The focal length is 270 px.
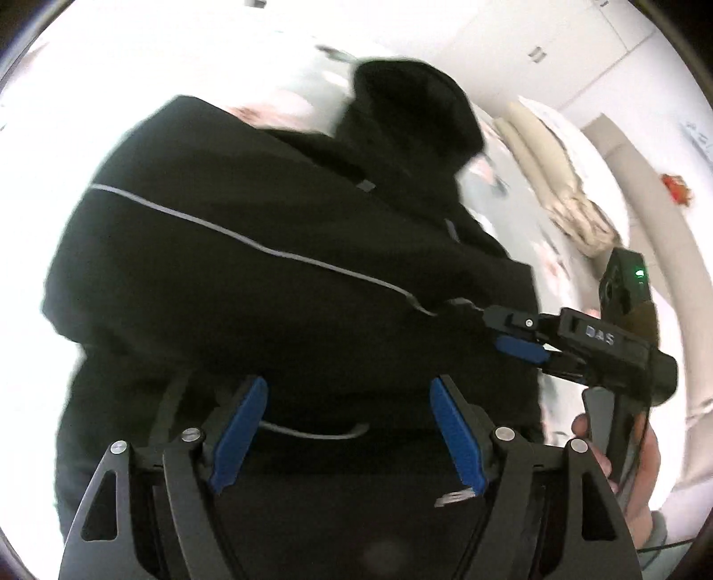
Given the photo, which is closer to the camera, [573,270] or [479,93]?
[573,270]

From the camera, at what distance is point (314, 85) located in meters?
0.380

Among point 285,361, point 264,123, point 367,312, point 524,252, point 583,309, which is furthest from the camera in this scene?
point 583,309

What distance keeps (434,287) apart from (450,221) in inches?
4.76

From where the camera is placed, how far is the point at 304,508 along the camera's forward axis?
0.142 m

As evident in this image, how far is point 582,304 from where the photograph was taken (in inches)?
24.34

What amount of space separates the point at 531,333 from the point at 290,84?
0.502 meters

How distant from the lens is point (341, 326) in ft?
0.621

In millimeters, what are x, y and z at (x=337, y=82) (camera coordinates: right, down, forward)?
(-29, -447, 422)

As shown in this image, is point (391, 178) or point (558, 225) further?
point (558, 225)

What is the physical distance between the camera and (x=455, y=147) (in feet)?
1.198

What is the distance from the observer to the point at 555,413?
36.5 centimetres

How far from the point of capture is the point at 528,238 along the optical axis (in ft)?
1.737

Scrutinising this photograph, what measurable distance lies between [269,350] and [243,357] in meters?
0.017

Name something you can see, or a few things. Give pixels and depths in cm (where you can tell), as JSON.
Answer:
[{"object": "folded blanket", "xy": [571, 192], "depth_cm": 62.2}, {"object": "black hooded jacket", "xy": [276, 250]}, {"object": "floral bedsheet", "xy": [312, 85], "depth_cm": 37.7}]

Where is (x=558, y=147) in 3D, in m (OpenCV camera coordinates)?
(0.740, -0.566, 0.659)

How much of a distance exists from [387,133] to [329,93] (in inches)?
7.35

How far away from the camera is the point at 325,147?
25.7 centimetres
